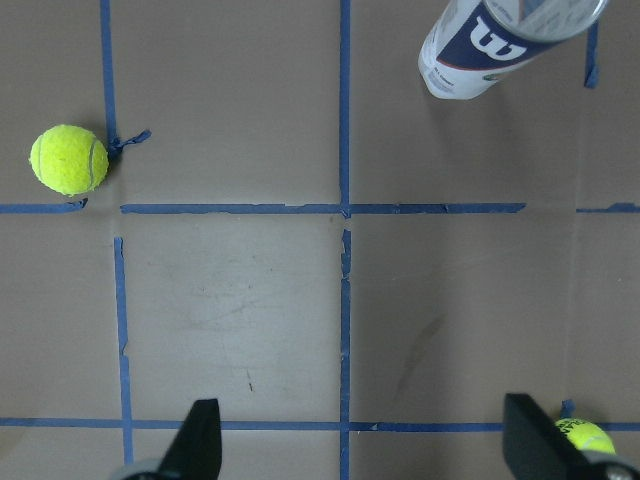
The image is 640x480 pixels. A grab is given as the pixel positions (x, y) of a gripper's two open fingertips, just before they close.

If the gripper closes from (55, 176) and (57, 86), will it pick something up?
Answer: No

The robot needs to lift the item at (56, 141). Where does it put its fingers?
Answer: [[72, 205], [74, 115]]

